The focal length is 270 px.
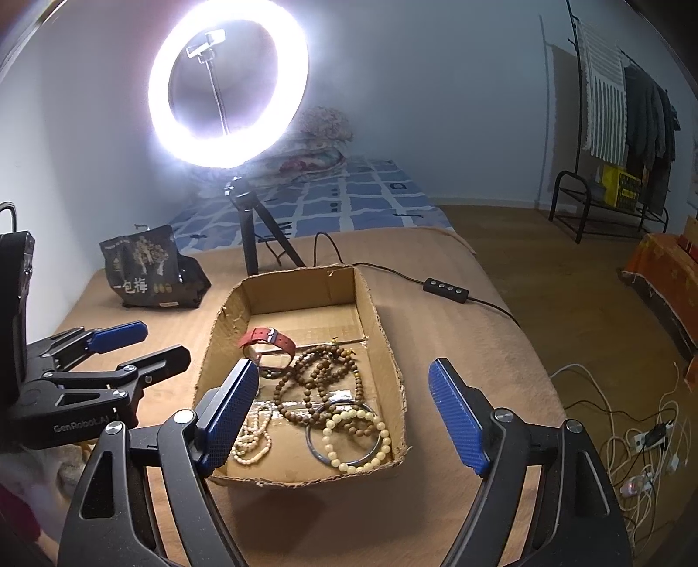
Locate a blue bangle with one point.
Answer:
(319, 455)

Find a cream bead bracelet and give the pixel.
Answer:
(356, 441)

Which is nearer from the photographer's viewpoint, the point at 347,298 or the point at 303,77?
the point at 303,77

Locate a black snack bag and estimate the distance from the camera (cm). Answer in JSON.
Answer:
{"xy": [153, 271], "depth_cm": 38.6}

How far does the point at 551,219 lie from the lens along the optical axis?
136.0 cm

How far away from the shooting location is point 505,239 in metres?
1.198

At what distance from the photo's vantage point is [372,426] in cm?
21.8

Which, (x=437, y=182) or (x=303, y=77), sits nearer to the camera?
(x=303, y=77)

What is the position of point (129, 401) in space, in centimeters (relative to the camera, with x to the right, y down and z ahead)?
(-10.1, 5.3, 8.9)

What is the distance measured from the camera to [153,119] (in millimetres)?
269

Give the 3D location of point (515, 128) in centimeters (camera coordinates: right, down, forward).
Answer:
(112.1, -104.9, 124.6)

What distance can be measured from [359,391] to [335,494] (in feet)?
0.354

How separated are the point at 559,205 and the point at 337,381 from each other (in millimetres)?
2145

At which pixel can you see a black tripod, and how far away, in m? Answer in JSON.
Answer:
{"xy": [249, 236], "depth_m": 0.368}

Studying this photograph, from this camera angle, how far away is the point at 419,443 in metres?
0.212

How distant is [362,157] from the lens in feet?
4.754

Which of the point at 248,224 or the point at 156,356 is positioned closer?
the point at 156,356

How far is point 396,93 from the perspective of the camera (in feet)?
3.954

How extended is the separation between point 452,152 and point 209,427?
176.1 cm

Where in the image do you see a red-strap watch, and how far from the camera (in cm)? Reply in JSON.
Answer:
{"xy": [266, 338], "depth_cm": 26.0}

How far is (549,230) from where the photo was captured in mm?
1252

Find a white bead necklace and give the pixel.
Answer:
(253,441)

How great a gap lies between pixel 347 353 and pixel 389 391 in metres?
0.077
